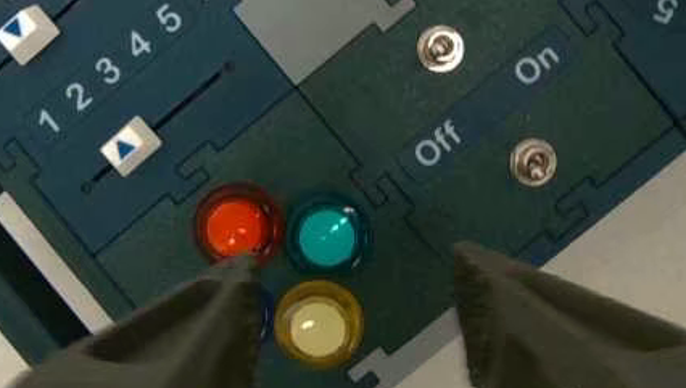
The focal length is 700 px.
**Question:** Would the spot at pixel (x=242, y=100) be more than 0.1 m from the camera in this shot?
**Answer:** Yep

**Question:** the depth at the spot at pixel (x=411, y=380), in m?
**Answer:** 0.363 m

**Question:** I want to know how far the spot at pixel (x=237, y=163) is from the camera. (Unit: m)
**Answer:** 0.270 m

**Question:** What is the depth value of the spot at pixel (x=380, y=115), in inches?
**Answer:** 10.6 in

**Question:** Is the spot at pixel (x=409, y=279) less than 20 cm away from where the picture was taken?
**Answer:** Nope

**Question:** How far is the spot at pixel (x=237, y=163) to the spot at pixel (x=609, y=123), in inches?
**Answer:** 5.7 in

